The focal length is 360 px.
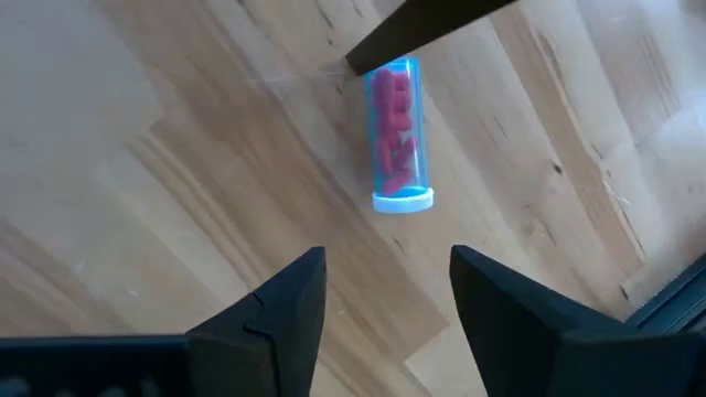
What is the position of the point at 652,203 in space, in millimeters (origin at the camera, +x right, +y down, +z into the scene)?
(172, 2, 208)

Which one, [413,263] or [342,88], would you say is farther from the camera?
[413,263]

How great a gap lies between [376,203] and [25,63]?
0.460 feet

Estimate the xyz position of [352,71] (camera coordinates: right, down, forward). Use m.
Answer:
(-0.003, -0.055, 0.153)

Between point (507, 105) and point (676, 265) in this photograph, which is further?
point (676, 265)

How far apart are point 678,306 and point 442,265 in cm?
15.6

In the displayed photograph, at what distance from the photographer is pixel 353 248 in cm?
17.0

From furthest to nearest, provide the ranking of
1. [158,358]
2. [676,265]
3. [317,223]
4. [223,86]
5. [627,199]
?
[676,265]
[627,199]
[317,223]
[223,86]
[158,358]

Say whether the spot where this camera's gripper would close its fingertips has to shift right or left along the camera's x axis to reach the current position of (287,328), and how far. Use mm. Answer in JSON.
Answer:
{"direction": "left", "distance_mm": 24}

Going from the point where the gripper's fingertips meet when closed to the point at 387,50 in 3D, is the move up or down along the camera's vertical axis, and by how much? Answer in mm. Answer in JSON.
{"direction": "up", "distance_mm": 69}

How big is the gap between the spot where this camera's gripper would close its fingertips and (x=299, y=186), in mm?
66

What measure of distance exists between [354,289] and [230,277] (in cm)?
5.8

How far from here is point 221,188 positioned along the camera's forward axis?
5.92 inches

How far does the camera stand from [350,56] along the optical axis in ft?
0.49

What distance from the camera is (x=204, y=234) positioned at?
15.3 cm

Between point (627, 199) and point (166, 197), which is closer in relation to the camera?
point (166, 197)

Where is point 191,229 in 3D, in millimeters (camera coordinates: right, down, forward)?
(-72, 13, 151)

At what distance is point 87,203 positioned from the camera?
140mm

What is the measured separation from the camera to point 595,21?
0.17 metres

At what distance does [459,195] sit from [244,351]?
0.15 metres

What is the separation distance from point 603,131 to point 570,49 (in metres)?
0.05

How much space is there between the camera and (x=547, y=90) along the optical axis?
176 mm

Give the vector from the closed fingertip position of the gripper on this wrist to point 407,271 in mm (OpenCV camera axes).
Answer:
(14, 18, 71)

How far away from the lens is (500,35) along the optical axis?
0.17 metres

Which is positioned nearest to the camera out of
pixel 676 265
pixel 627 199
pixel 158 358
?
pixel 158 358

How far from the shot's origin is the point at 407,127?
15.3 cm

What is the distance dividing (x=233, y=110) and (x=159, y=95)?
0.03 metres
